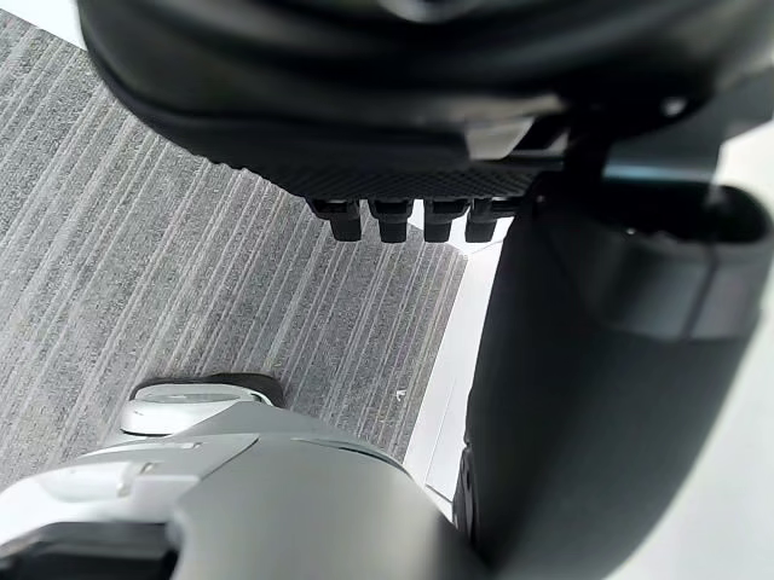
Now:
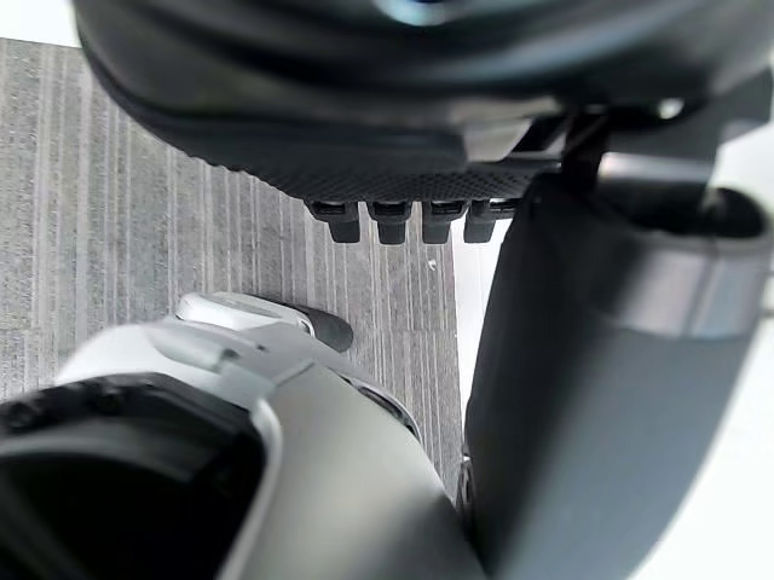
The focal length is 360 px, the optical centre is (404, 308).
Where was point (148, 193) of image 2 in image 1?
[141, 232]
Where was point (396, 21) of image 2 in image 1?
moved
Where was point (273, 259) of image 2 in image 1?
[236, 335]
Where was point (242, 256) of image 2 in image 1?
[206, 323]
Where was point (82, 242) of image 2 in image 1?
[51, 256]
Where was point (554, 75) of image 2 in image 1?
on the gripper
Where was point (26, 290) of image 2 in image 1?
out of view
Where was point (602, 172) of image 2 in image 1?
moved
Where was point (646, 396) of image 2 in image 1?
moved
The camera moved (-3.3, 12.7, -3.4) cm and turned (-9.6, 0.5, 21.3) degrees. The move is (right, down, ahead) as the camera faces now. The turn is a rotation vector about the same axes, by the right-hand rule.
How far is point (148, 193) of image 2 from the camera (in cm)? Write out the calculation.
In image 1: (141, 232)
Lens distortion: small
With the camera's turn undone = (141, 232) rotated by (9.6, -0.5, -21.3) degrees = (108, 274)
Disparity in y = 274 - 193 = 81 px
Pixels from centre = 274 - 308 = -34 px
Depth = (focal length * move down - pixels from centre * move ahead) / disparity = (360 * 12.7 - (-34) * (-3.4)) / 81 = (4572 - 115.6) / 81 = 4456.4 / 81 = 55.0 cm
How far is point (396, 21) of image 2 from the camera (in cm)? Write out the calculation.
In image 1: it moved, so can't triangulate
Estimated depth ~ 4.1 cm
